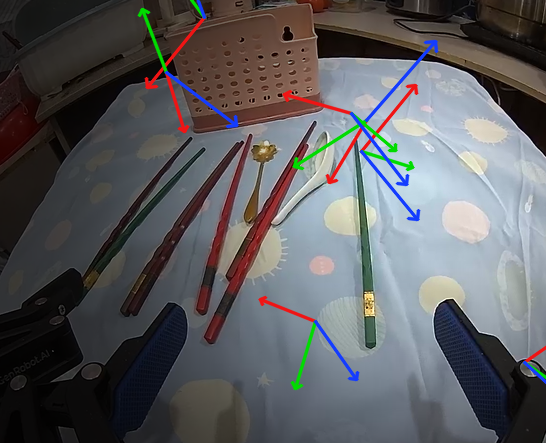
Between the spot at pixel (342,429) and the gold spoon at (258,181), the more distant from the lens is the gold spoon at (258,181).
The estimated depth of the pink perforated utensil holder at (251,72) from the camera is 35.0 cm.
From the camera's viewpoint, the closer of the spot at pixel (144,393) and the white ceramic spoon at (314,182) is the spot at pixel (144,393).
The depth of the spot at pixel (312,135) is 35.6 cm.
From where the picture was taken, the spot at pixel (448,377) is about 15.0 cm away.
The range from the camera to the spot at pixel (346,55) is 86.4 cm.
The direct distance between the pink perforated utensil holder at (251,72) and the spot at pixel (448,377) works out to 37.3 cm.
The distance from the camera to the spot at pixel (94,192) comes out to 35.4 cm.
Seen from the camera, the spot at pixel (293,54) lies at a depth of 33.7 cm.
